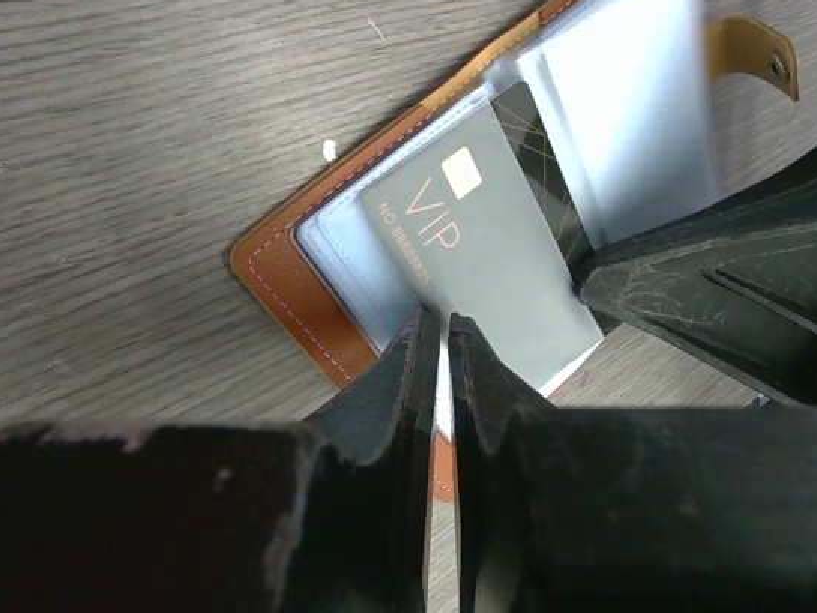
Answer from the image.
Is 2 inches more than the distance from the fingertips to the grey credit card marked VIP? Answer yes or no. yes
